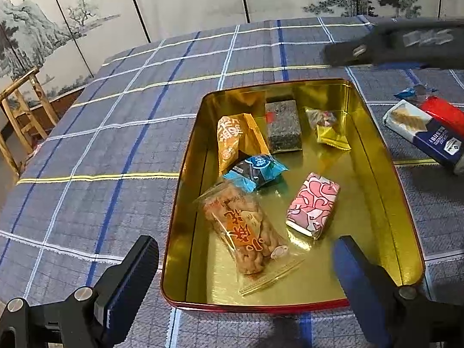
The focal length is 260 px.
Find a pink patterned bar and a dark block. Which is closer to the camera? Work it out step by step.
Pink patterned bar: pixel (312, 205), depth ≈ 20.5 cm
Dark block: pixel (283, 126), depth ≈ 27.4 cm
Comparison: 20.5 < 27.4
Closer: pink patterned bar
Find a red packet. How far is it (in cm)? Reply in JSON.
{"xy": [454, 122], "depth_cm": 25.3}
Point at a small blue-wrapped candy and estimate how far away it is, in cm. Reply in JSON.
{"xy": [413, 92], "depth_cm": 29.0}
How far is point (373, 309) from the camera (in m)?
0.07
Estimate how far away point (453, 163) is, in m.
0.21
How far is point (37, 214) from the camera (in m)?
0.29
